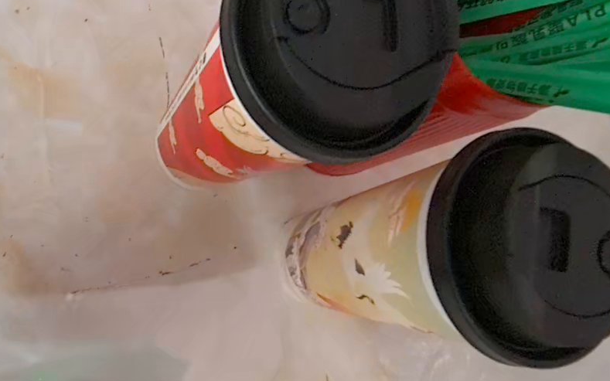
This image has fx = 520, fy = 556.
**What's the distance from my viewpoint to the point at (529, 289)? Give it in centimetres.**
It's about 22.4 cm away.

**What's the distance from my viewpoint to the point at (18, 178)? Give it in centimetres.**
It's about 29.3 cm away.

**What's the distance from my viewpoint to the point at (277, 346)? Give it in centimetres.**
It's about 36.8 cm away.

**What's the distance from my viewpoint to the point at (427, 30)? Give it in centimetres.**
It's about 21.6 cm away.

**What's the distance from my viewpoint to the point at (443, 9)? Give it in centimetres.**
It's about 21.8 cm away.

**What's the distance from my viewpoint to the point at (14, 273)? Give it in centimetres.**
It's about 28.3 cm away.

